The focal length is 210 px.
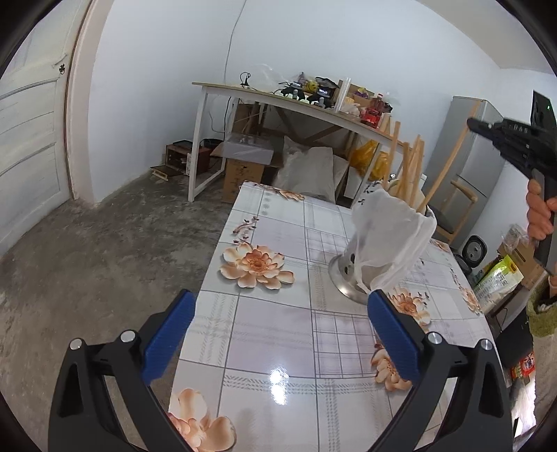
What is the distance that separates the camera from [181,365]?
0.172 m

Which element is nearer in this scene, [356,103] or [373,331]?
[373,331]

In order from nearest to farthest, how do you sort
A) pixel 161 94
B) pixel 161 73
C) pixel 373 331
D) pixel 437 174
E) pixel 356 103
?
pixel 373 331 < pixel 161 73 < pixel 161 94 < pixel 356 103 < pixel 437 174

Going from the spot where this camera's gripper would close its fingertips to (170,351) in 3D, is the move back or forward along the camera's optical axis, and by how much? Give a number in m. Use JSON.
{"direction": "back", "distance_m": 0.057}

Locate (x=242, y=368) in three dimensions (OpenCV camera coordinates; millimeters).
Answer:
(-38, 139, 188)

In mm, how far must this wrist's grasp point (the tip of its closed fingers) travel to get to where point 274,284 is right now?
169

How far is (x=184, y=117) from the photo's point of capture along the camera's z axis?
1.587 m

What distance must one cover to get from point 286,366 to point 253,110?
1772mm

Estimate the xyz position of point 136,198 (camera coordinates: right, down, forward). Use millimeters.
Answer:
(-897, -229, 1126)

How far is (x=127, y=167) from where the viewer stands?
115.7 cm

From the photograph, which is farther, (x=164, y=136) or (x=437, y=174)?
(x=437, y=174)

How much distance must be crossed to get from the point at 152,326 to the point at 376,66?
251.7 cm

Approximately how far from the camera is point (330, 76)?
168.6cm

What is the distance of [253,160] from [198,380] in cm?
117.2

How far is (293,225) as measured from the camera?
43.2cm

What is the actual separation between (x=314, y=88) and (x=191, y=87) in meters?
1.086

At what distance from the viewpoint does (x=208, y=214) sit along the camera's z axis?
120.6cm

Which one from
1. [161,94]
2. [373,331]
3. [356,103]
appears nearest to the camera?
[373,331]

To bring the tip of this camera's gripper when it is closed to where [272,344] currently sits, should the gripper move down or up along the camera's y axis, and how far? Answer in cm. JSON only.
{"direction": "down", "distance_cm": 9.0}

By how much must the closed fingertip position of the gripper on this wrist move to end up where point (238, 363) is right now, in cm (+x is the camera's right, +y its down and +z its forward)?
(-4.2, 10.0, 6.1)

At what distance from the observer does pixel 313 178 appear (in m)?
1.517

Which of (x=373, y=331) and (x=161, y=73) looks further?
(x=161, y=73)

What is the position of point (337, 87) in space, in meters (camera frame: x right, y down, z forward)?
(0.550, -1.370, 1.604)

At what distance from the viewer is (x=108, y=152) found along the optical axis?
3.013 feet

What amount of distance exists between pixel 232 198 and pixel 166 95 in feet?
3.304

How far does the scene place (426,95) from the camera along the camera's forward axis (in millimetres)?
1543

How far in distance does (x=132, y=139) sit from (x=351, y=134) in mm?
1747
